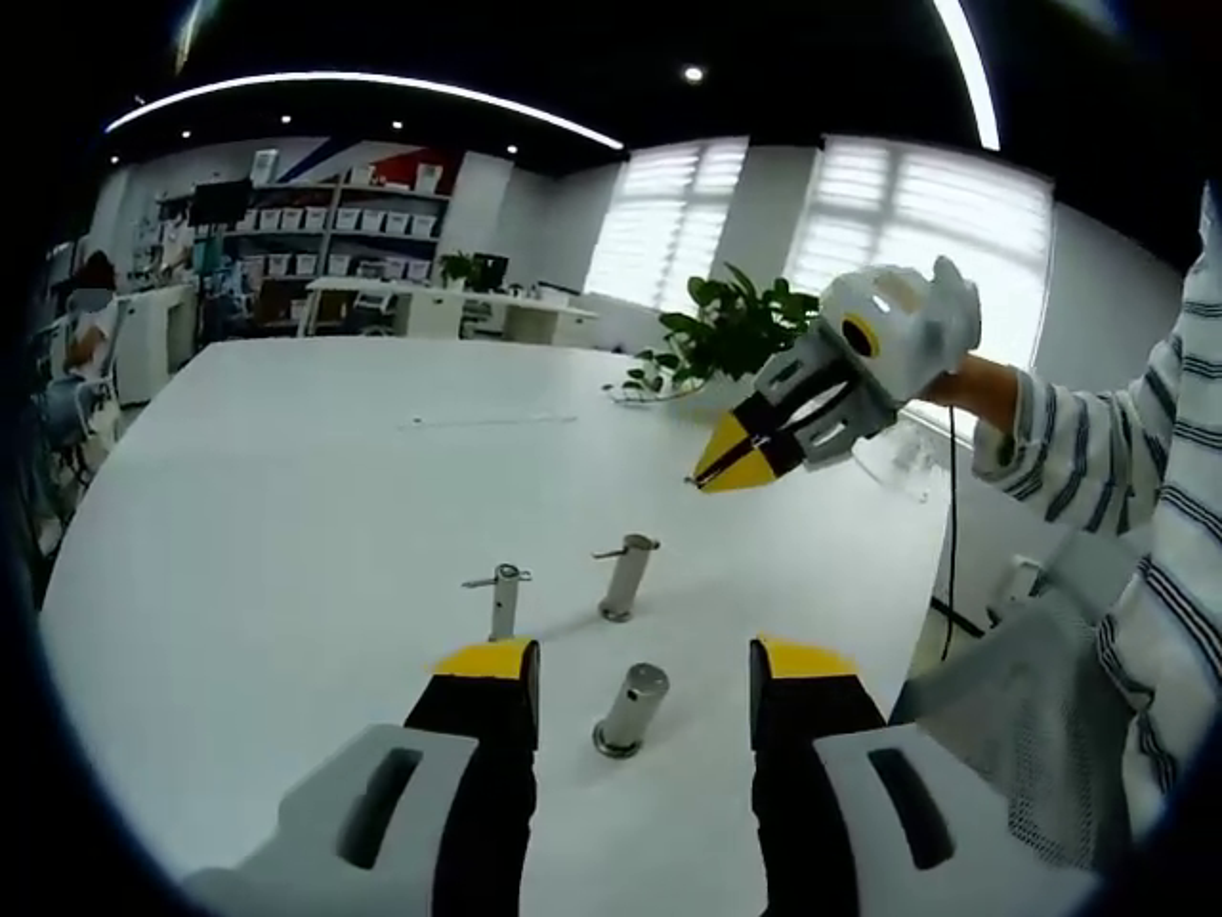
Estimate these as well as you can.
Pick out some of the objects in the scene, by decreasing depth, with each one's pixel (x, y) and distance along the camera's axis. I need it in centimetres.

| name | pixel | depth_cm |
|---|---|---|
| white storage bin | [422, 226] | 382.5 |
| white window blind | [661, 228] | 332.3 |
| white storage bin | [344, 218] | 311.1 |
| white desk | [432, 312] | 248.2 |
| green potted plant | [736, 327] | 81.6 |

